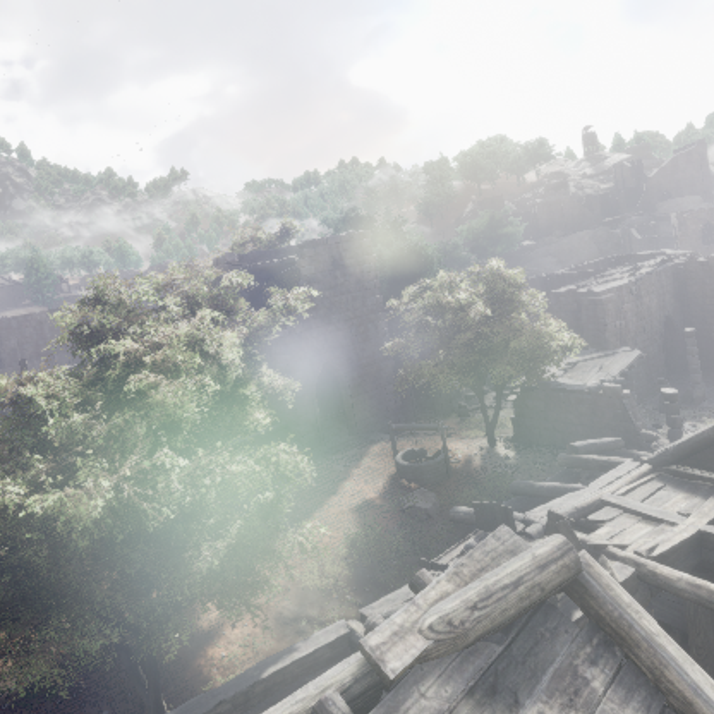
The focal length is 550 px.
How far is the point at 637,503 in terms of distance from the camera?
43.2ft

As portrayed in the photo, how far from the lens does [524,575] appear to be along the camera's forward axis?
5575 millimetres

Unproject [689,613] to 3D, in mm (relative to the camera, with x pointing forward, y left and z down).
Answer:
(12270, -6896, 5228)

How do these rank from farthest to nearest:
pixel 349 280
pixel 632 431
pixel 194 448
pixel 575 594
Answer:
pixel 349 280
pixel 632 431
pixel 194 448
pixel 575 594

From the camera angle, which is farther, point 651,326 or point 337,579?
point 651,326

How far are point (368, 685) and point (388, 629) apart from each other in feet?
1.46

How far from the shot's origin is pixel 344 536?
1718 cm

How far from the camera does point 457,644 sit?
5150 millimetres

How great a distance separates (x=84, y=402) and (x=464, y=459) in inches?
580

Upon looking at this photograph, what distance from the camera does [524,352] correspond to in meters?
21.6

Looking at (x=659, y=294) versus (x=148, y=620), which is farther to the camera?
(x=659, y=294)

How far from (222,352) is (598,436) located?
14349mm

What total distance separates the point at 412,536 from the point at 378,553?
1323 mm

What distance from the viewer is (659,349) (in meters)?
34.0

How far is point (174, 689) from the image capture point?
513 inches

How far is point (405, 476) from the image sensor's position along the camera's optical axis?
2093 centimetres

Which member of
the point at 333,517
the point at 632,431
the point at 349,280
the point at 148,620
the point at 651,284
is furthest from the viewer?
the point at 651,284

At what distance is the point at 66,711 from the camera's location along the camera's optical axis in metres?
12.9

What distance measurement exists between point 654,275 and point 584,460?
72.4ft

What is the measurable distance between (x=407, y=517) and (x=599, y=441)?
643 cm

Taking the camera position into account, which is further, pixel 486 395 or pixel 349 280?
pixel 486 395

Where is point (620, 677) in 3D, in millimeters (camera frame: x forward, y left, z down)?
(5343, -2354, 2816)

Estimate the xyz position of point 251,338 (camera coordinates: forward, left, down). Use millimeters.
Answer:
(16048, 3089, -604)
